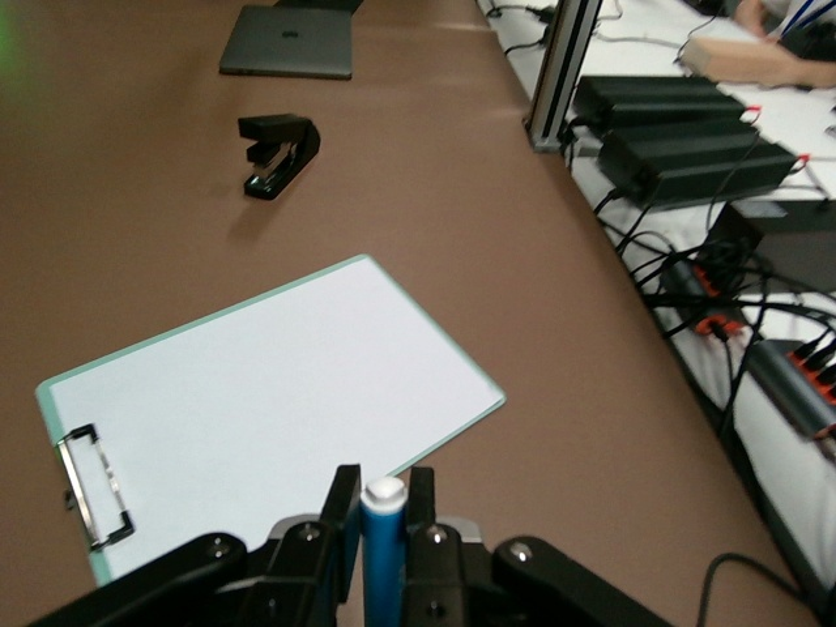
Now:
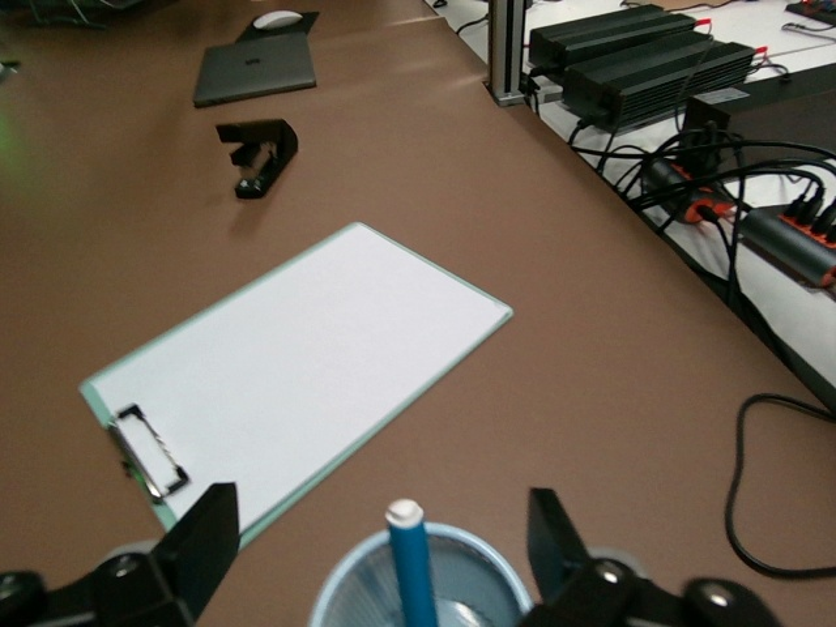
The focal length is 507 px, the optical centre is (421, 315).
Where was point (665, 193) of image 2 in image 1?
[683, 300]
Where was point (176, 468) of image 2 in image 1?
[123, 512]
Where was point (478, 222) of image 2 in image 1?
[488, 284]
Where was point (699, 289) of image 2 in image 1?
[694, 415]
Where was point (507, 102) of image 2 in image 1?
[542, 148]
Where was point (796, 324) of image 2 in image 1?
[781, 475]
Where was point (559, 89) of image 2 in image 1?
[597, 145]
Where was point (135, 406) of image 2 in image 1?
[91, 426]
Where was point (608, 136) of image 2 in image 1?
[636, 213]
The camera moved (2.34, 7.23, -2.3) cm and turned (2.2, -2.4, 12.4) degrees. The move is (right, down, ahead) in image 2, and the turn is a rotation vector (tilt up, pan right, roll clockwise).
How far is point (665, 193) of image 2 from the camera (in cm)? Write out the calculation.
In image 1: (683, 300)
Lens distortion: small
Without the rotation = (683, 300) rotated by (-2.2, 2.4, -12.4) degrees = (702, 260)
Disparity in y = 260 − 193 = 67 px
Pixels from centre = 260 − 315 = -55 px
Depth = (focal length × move down − pixels from centre × move ahead) / disparity = (507 × 7.23 − (-55) × (-2.3)) / 67 = (3665.61 − 126.5) / 67 = 3539.11 / 67 = 52.8 cm
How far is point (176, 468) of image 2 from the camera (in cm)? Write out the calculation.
In image 1: (123, 512)
Lens distortion: small
Without the rotation = (123, 512) rotated by (-2.2, 2.4, -12.4) degrees = (196, 587)
Disparity in y = 587 − 468 = 119 px
Pixels from centre = 587 − 315 = 272 px
Depth = (focal length × move down − pixels from centre × move ahead) / disparity = (507 × 7.23 − 272 × (-2.3)) / 119 = (3665.61 − (-625.6)) / 119 = 4291.21 / 119 = 36.1 cm
